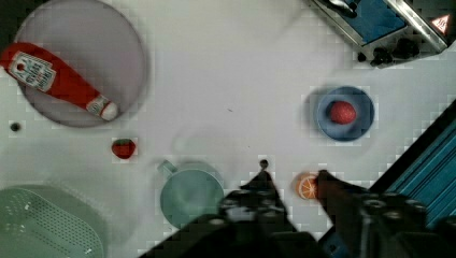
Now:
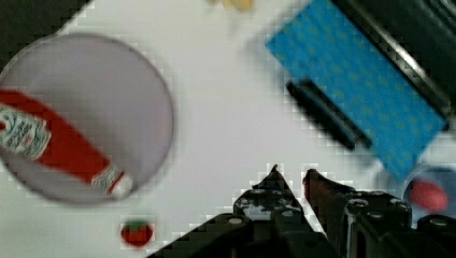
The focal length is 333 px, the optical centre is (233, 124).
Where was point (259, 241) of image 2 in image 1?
on the gripper
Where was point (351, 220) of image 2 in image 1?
on the gripper
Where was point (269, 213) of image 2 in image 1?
on the gripper
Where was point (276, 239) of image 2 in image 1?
on the gripper
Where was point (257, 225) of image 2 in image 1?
on the gripper
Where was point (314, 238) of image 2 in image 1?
on the gripper
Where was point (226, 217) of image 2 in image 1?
on the gripper
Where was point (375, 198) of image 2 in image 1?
on the gripper
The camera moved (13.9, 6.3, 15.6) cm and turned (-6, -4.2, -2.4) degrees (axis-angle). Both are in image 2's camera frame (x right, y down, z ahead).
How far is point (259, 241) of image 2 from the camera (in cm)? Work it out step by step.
Match in image 1: it moves with the camera, so can't triangulate
Depth ≈ 10.1 cm
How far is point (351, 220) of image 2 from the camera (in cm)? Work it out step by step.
Match in image 1: it moves with the camera, so can't triangulate
Depth ≈ 12.2 cm
